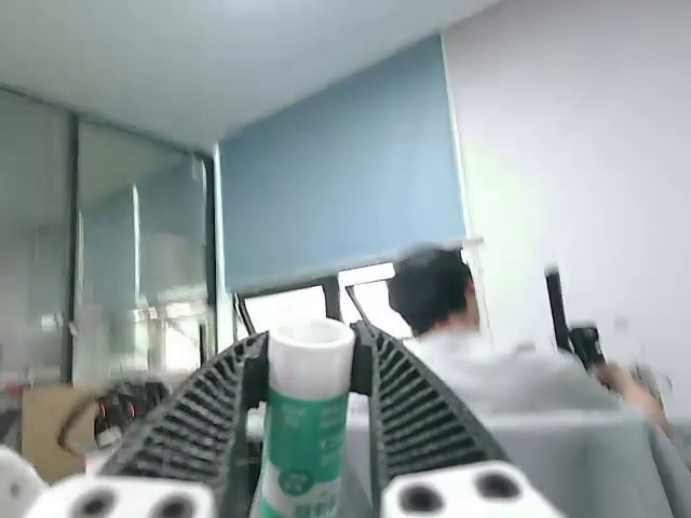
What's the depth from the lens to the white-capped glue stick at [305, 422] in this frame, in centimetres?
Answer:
Measured from the camera, the white-capped glue stick at [305, 422] is 11.7 cm away.
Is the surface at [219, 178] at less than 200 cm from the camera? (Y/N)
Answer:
N
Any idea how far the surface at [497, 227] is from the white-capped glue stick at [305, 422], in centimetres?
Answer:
In the real scene, the surface at [497, 227] and the white-capped glue stick at [305, 422] are separated by 220.1 cm, point to point.
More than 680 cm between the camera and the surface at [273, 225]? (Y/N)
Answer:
N
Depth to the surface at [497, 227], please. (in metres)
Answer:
The surface at [497, 227] lies at roughly 2.193 m from the camera.
